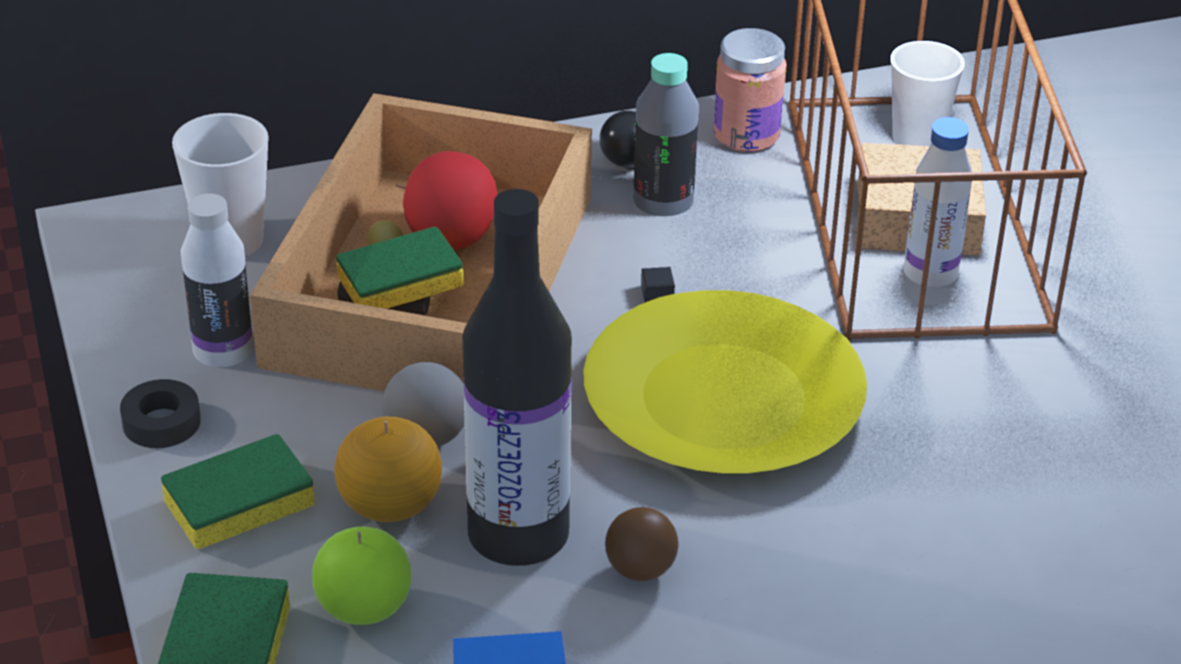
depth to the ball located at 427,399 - 5.7 feet
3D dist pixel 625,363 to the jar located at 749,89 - 1.1 feet
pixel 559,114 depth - 8.4 feet
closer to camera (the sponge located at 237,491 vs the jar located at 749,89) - the sponge
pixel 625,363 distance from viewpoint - 6.0 feet
